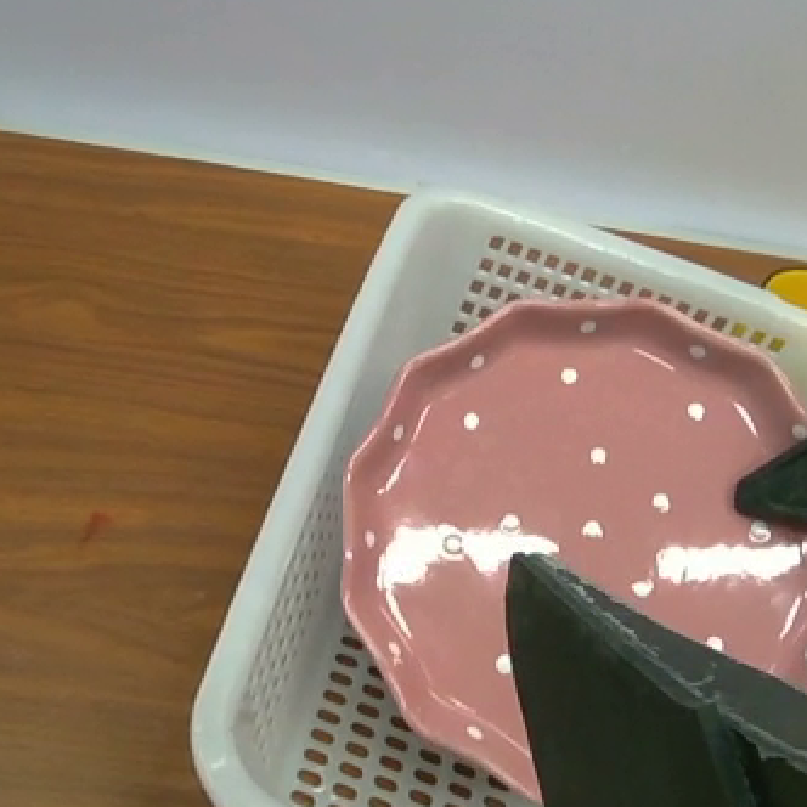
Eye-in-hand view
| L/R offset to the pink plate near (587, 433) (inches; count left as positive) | -5.2 |
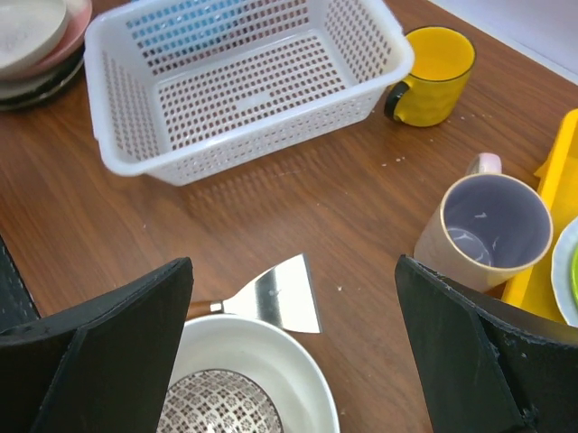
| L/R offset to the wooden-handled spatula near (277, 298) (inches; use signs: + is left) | 0.7 |
